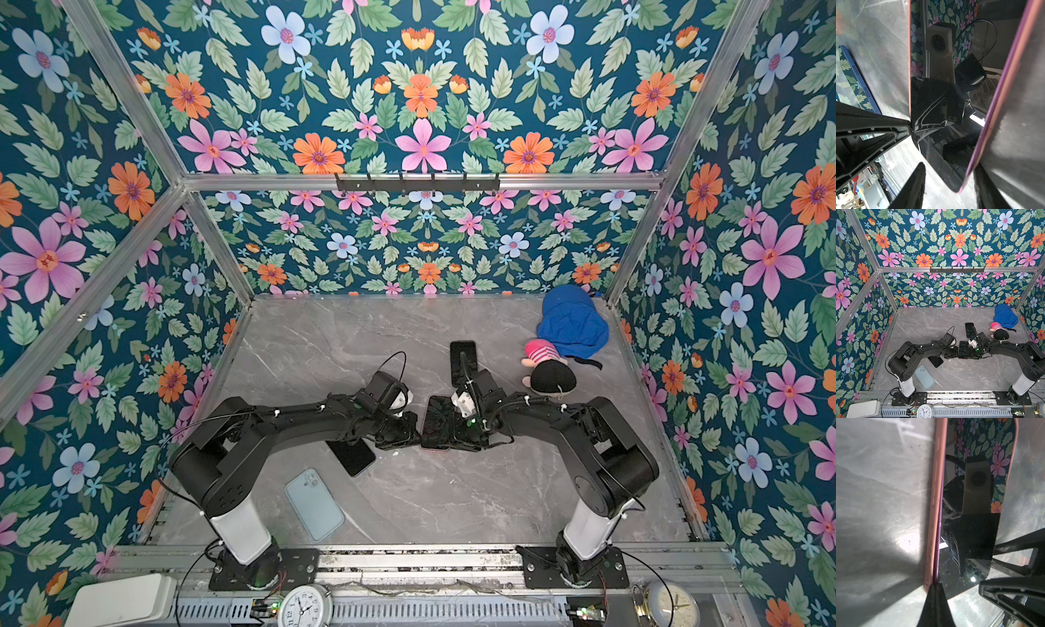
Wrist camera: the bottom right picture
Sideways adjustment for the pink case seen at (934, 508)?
left 0.001 metres
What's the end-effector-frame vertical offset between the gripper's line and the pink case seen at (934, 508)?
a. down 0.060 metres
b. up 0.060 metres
b.
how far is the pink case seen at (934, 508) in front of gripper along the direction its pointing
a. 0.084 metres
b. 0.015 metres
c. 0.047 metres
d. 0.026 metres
b.
